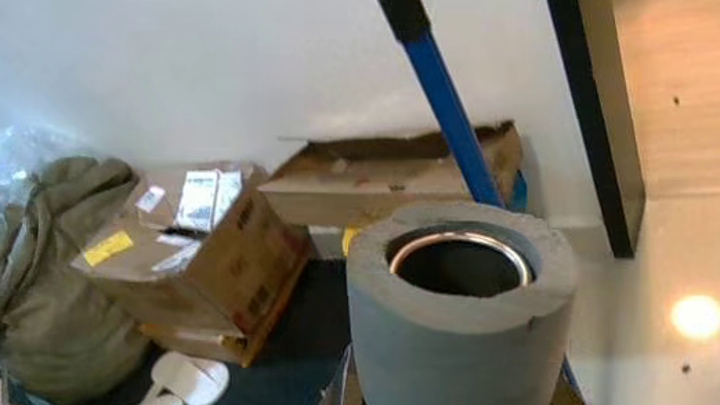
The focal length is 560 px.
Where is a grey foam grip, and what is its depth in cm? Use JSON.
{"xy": [458, 371], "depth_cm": 5.9}
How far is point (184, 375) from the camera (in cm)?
128.4
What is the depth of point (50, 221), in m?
1.198
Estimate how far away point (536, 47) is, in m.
0.747
